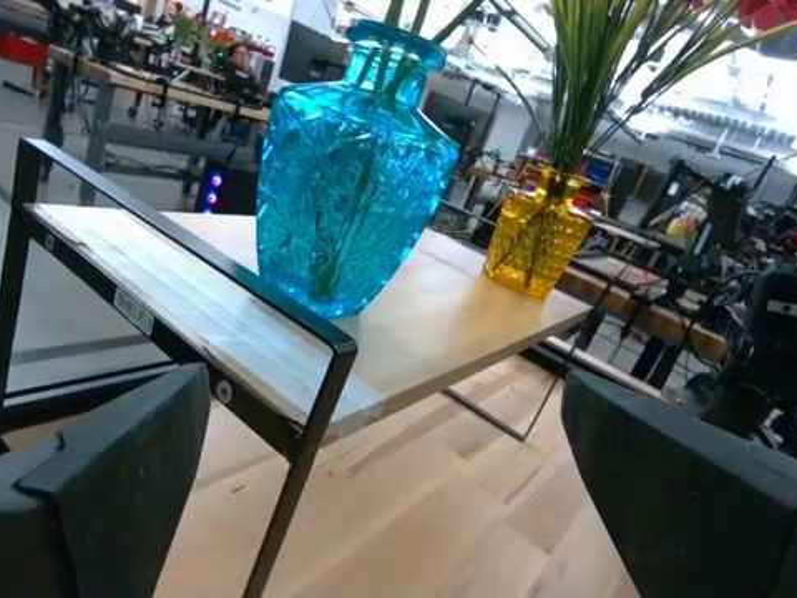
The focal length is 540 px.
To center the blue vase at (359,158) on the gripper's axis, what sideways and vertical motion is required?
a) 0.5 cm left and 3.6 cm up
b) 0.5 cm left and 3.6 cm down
a) 0.5 cm left and 3.6 cm up

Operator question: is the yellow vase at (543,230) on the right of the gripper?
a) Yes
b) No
a) Yes

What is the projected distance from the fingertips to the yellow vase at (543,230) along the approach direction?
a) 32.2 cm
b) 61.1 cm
a) 32.2 cm

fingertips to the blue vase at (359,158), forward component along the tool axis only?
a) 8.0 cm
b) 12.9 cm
b) 12.9 cm

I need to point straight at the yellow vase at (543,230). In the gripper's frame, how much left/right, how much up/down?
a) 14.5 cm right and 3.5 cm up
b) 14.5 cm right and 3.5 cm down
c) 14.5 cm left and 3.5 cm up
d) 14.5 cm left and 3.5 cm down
b) 14.5 cm right and 3.5 cm down

